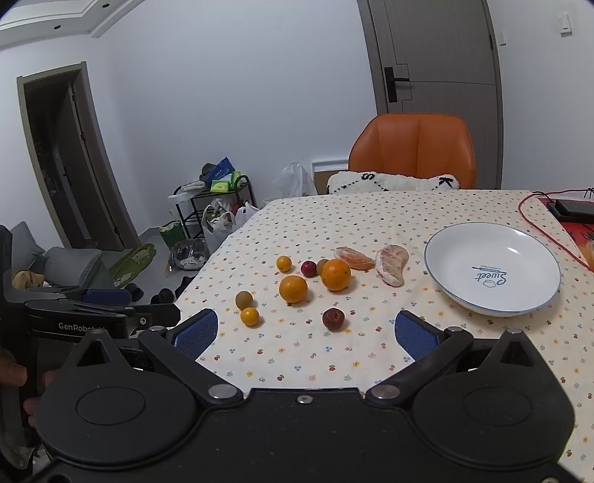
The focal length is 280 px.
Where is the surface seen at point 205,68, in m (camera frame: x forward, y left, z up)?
(1.662, 0.740, 1.319)

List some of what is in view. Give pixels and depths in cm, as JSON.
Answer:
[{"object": "empty white bowl", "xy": [492, 268], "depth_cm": 34.1}]

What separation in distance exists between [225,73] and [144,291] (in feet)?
5.615

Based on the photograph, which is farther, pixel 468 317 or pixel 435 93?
pixel 435 93

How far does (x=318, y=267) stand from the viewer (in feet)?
1.360

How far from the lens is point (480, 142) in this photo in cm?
150.6

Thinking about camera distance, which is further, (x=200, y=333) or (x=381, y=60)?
(x=381, y=60)

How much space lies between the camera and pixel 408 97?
1501 millimetres

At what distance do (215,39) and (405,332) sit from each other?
219.2 cm

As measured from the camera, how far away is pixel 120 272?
6.995 ft

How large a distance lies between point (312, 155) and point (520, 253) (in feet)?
5.594

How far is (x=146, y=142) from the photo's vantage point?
2.102m

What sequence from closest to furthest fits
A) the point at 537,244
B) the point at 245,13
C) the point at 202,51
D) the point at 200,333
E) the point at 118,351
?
1. the point at 118,351
2. the point at 200,333
3. the point at 537,244
4. the point at 245,13
5. the point at 202,51

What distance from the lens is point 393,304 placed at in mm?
338

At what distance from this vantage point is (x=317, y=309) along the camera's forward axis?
360 mm

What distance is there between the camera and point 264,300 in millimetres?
395

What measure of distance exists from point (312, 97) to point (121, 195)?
2.044 metres

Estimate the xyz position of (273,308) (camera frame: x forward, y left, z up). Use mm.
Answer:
(375, 44, -86)
